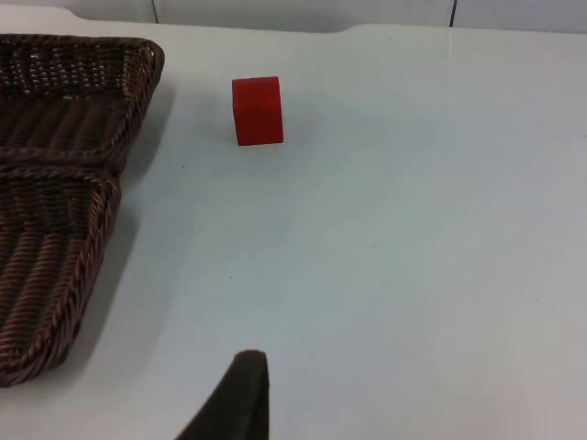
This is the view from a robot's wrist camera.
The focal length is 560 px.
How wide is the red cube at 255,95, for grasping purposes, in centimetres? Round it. 5
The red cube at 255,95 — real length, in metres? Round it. 0.07
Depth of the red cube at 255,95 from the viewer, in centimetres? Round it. 56
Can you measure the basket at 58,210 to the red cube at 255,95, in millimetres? 216
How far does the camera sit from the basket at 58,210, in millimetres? 487
